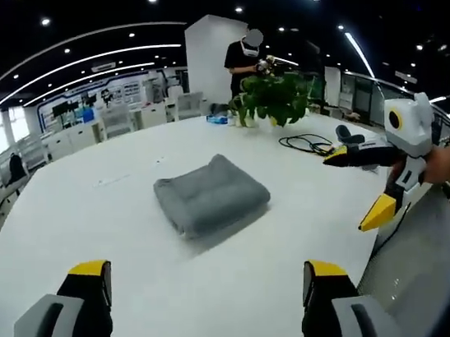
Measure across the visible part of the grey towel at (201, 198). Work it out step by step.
Physical size ≈ 18.6 cm
Endpoints: (164, 215), (251, 177)
Size in pixels = √((251 - 164)² + (215 - 177)²) = 95 px
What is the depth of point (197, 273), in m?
0.223
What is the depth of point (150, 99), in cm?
275.9
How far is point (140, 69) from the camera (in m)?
4.288
